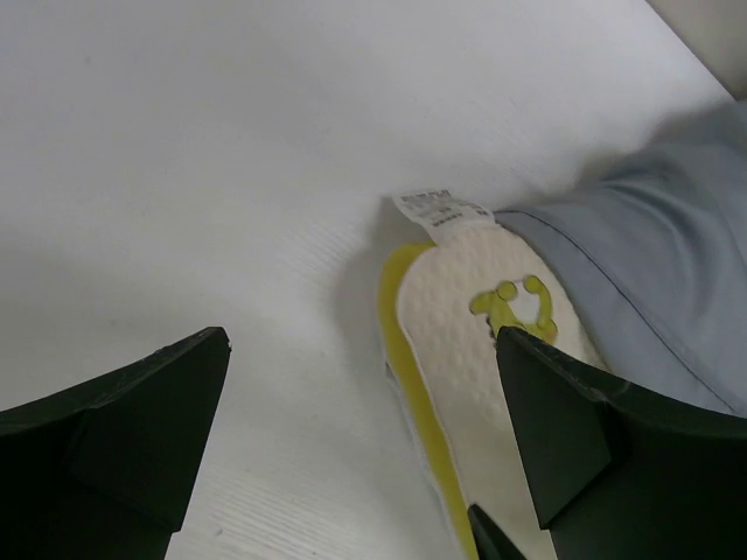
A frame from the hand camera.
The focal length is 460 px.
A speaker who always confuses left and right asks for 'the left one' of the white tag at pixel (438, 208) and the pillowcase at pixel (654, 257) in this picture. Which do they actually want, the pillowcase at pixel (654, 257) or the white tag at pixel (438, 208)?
The pillowcase

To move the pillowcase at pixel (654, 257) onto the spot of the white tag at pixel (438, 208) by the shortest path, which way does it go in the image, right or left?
Left

